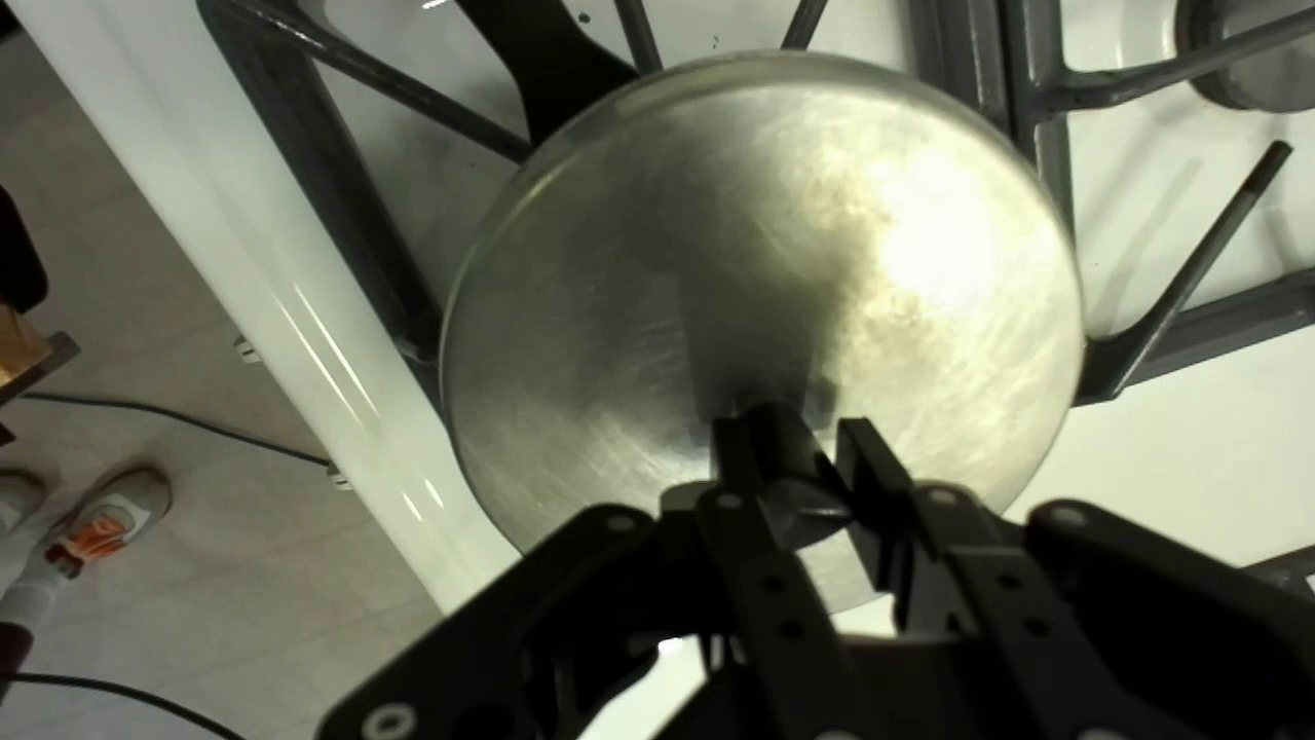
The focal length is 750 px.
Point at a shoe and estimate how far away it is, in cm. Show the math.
Pixel: (125, 505)
Edge pixels: (89, 491), (124, 546)
Size in the image = sqrt((124 - 89)**2 + (546 - 491)**2) = 65 px
Physical size ~ 11.7 cm
Depth = focal length * physical size / size in the image = 750 * 11.7 / 65 = 135.0 cm
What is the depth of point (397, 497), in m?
0.304
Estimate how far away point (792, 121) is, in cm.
13.8
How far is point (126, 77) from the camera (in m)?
0.223
